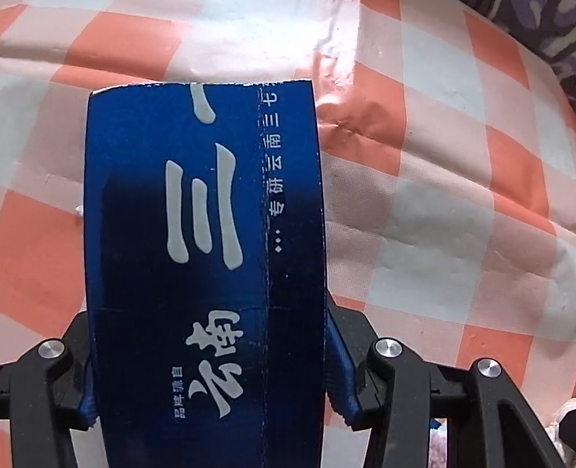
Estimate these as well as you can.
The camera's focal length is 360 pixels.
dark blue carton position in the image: (204, 271)
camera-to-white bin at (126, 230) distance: can't see any white bin
